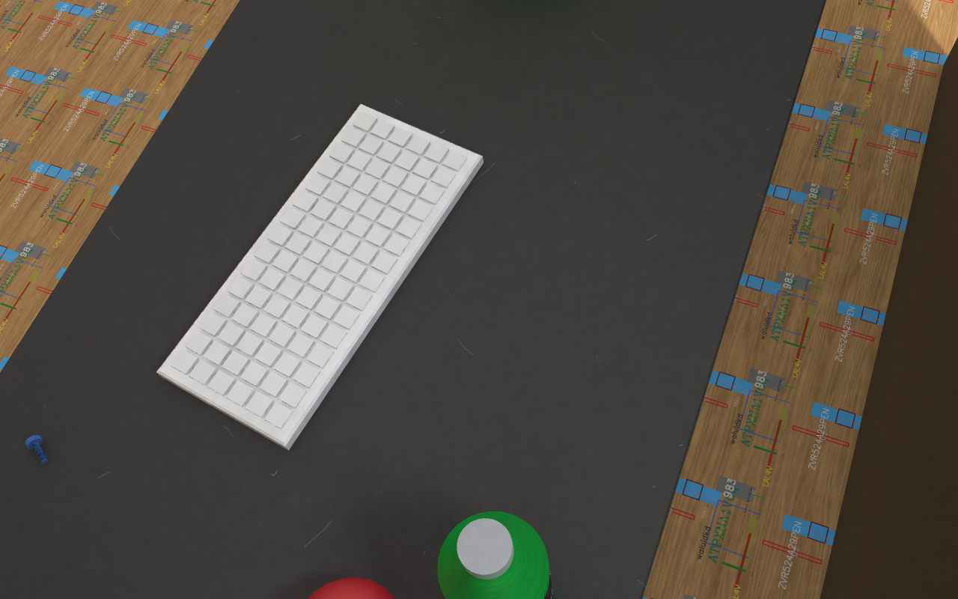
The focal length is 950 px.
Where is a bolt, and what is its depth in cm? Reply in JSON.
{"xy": [35, 445], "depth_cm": 74.9}
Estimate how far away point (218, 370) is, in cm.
75.7
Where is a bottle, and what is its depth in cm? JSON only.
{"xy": [494, 560], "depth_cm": 50.4}
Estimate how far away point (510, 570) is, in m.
0.523
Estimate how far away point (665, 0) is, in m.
0.907
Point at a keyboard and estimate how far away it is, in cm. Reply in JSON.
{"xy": [321, 275], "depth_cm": 78.5}
